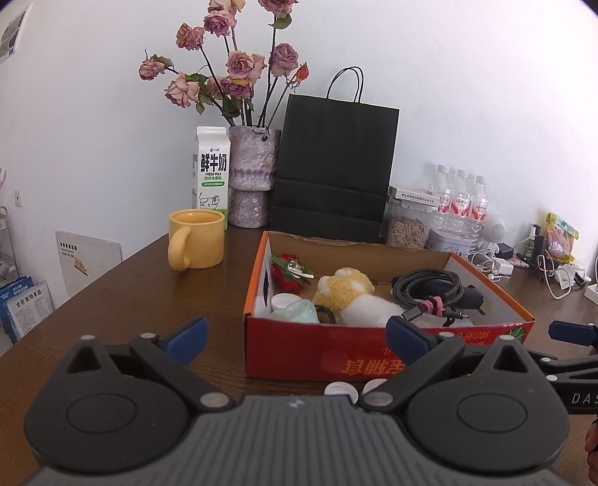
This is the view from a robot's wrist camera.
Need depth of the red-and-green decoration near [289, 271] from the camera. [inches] 15.2 in, roughly.
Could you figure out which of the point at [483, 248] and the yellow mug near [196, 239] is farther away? That would be the point at [483, 248].
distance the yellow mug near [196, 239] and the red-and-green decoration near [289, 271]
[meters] Close to 0.153 m.
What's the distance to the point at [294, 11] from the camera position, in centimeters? 55.6 cm or so.
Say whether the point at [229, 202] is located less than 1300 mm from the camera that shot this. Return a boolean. true
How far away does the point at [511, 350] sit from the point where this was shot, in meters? Around 0.070 m.
